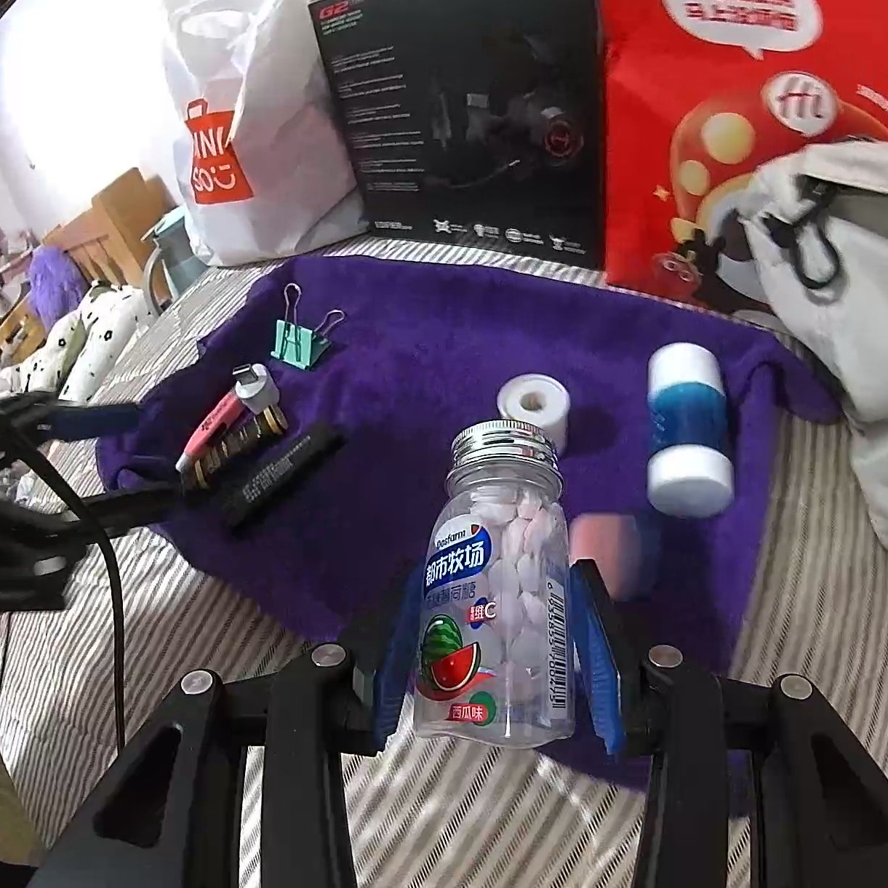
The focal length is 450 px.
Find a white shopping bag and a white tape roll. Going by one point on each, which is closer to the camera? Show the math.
White shopping bag: pixel (249, 129), depth ≈ 23.0 cm
White tape roll: pixel (534, 409), depth ≈ 19.4 cm
Compare the depths: 19.4 < 23.0
Closer: white tape roll
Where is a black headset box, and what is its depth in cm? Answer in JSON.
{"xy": [467, 108], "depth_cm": 22.6}
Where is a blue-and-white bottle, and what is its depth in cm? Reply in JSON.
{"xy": [689, 428], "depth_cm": 17.0}
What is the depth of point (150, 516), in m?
0.14
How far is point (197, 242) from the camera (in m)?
0.37
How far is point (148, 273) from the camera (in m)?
0.40
